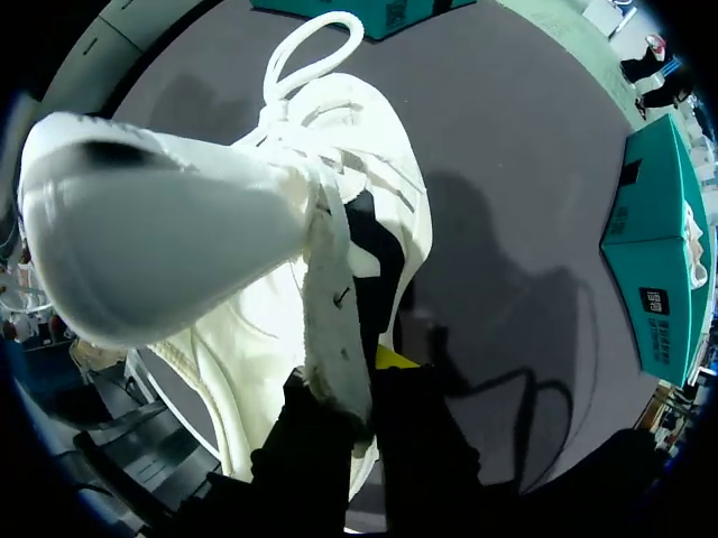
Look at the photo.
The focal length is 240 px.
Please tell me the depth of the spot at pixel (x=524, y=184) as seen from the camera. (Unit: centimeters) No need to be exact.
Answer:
20 cm.
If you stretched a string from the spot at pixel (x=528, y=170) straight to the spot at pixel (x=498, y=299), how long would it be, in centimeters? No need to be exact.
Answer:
14 cm.
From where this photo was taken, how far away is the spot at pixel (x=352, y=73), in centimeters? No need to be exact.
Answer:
22 cm.
